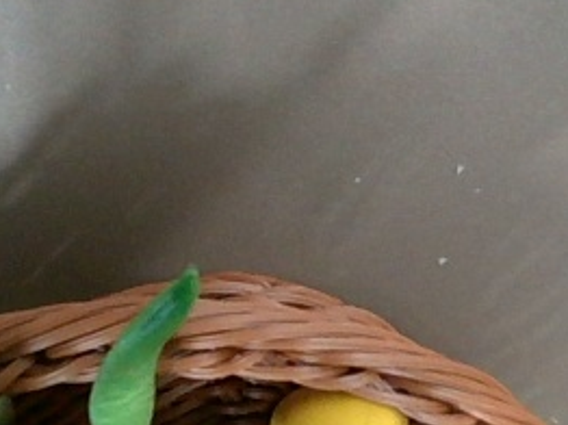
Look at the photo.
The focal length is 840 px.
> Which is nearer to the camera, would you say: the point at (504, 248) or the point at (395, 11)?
The point at (395, 11).
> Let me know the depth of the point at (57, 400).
0.22 metres.
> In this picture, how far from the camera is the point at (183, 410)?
0.24 metres.
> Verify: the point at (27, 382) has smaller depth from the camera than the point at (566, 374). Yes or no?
Yes.
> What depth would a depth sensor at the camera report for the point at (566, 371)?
0.27 metres.
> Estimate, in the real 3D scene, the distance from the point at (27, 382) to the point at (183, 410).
0.07 metres.
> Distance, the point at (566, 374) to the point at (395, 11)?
0.14 metres.
